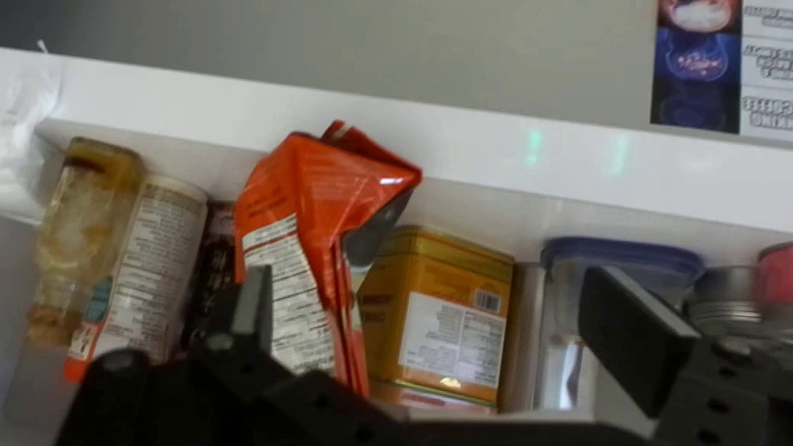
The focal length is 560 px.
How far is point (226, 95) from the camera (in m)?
0.304
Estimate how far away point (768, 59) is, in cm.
46.8
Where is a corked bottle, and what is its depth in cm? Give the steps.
Location: (90, 208)
Edge pixels: (43, 344), (112, 145)
Size in pixels = √((112 - 43)² + (344 - 145)²) = 211 px
Physical size ≈ 11.9 cm
Depth = focal length · physical size / size in pixels = 560 · 11.9 / 211 = 31.6 cm
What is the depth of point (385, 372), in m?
0.320
